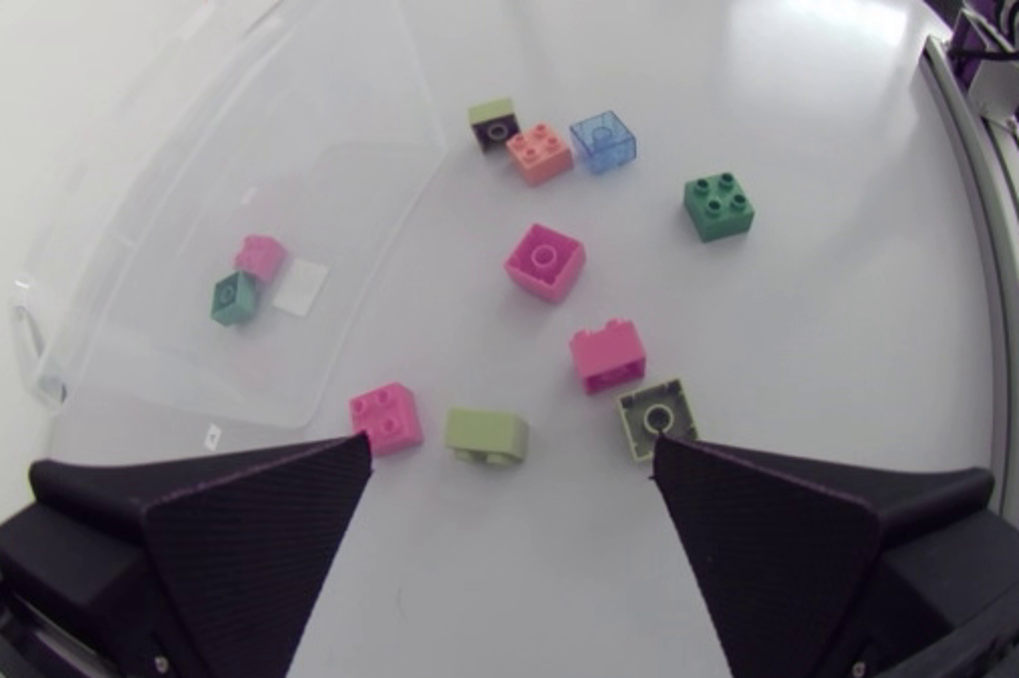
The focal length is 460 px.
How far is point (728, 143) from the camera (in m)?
0.26
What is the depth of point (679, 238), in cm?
24.6
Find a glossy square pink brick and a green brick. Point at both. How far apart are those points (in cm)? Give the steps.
Glossy square pink brick: pixel (383, 411), depth ≈ 23.1 cm
Green brick: pixel (715, 200), depth ≈ 22.5 cm
Difference in the image plane ≈ 21.2 cm
Depth difference = 23.1 − 22.5 = 0.6 cm
Straight-line distance = √(difference in the image plane² + depth difference²) = √(21.2² + 0.6²) = 21.2 cm
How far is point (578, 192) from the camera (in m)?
0.28
